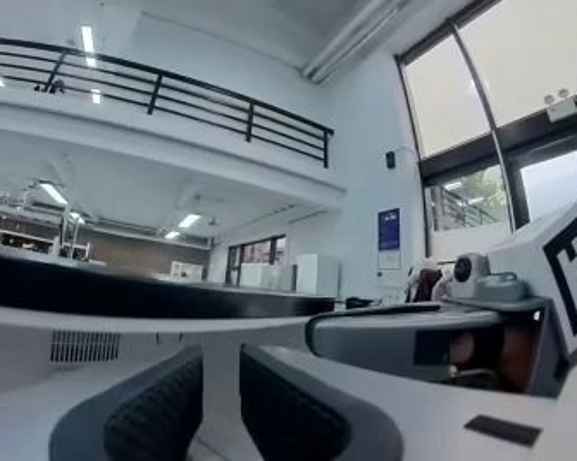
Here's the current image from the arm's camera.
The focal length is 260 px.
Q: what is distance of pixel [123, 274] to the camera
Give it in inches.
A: Around 4.4 in.
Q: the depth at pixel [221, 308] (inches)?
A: Roughly 6.5 in from the viewpoint.
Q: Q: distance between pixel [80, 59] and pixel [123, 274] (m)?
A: approx 3.378 m
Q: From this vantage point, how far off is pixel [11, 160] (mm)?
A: 1887 mm or so.
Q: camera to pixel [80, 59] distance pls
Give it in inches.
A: Somewhere near 75.4 in.
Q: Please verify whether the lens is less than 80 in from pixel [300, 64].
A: No
